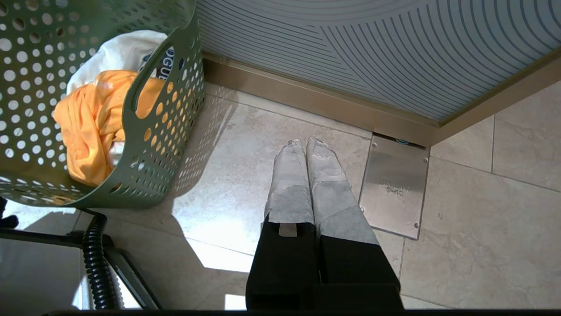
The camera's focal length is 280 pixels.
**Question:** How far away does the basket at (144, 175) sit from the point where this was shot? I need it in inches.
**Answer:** 19 inches

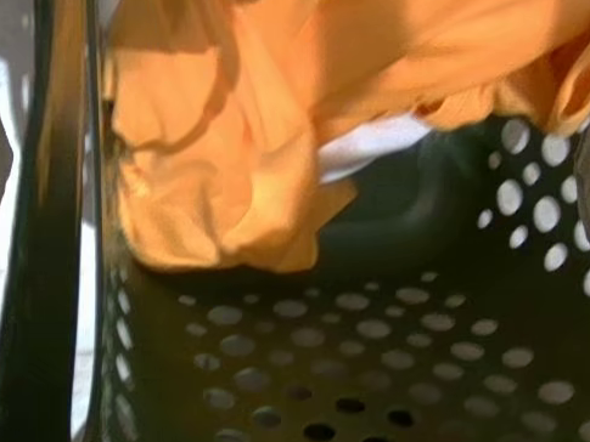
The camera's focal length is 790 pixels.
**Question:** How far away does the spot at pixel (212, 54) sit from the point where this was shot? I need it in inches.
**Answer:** 12 inches

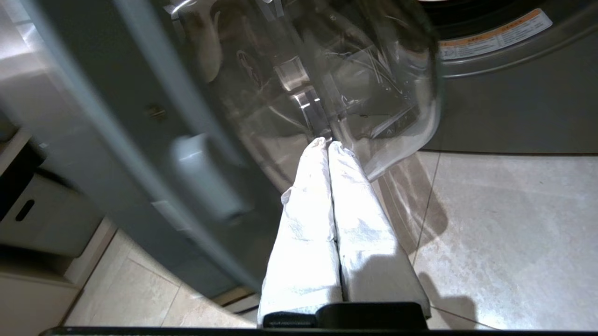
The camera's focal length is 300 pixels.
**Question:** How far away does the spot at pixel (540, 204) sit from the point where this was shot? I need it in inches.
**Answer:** 25 inches

